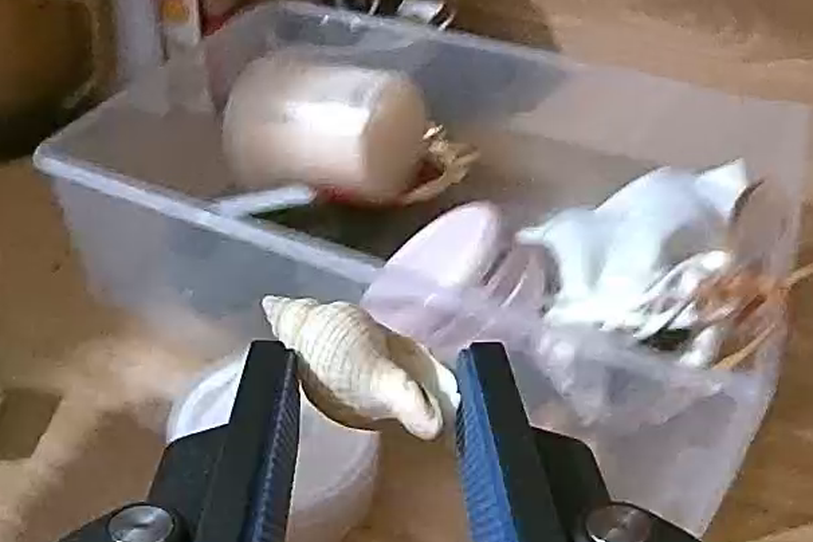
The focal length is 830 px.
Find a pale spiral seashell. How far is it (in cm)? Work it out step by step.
Pixel: (369, 378)
Opposite edges: (324, 415), (381, 324)
Apparent size = √((381 − 324)² + (415 − 324)²) = 107 px
Actual size ≈ 1.6 cm
Distance = focal length × actual size / apparent size = 830 × 1.6 / 107 = 12.4 cm
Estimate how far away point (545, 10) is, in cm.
45.7
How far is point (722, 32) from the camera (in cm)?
41.7
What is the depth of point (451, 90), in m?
0.374
